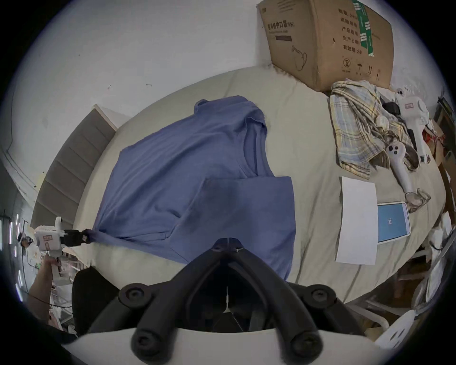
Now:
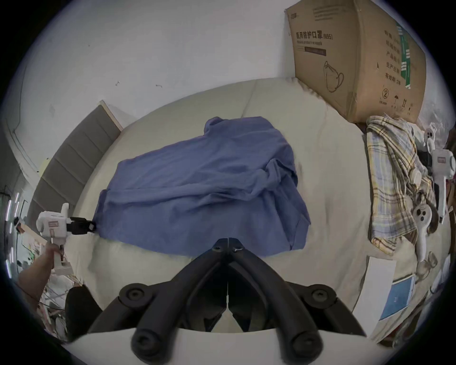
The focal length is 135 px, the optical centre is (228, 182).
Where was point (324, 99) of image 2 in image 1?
[295, 78]
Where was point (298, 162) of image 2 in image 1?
[268, 121]
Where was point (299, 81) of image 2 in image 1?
[274, 67]
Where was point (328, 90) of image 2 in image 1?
[297, 69]
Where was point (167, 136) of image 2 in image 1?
[162, 123]
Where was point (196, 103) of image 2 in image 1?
[184, 95]
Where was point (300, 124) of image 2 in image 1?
[271, 96]
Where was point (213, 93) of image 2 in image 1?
[198, 85]
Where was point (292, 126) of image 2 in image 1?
[264, 99]
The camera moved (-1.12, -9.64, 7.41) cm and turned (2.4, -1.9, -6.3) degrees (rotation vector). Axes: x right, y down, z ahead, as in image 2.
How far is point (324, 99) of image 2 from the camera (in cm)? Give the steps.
Same point in image 1: (295, 78)
Lens distortion: too large to triangulate
Depth ≈ 39.4 cm
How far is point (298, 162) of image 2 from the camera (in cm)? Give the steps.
Same point in image 1: (268, 121)
Lens distortion: too large to triangulate
Depth ≈ 25.6 cm
